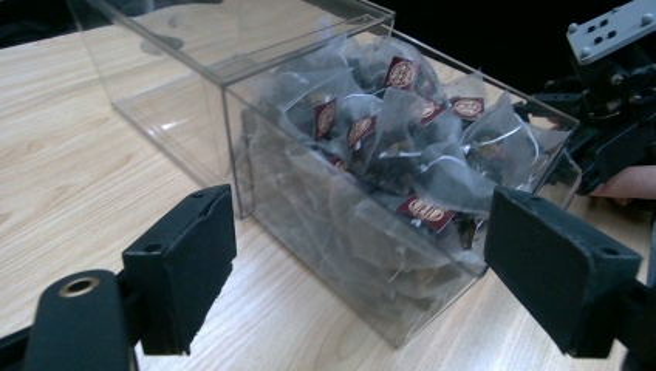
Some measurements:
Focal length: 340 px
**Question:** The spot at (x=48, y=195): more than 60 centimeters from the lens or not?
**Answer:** No

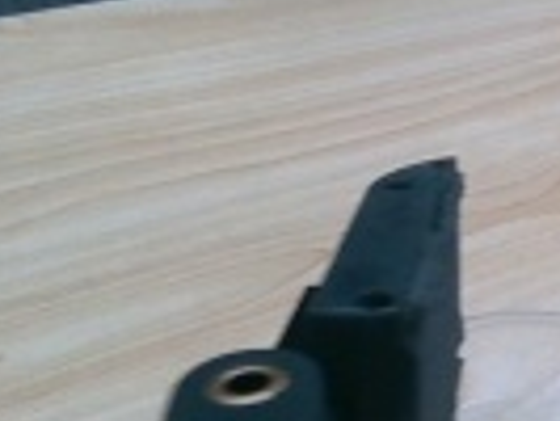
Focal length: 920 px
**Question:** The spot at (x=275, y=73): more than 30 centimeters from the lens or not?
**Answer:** Yes

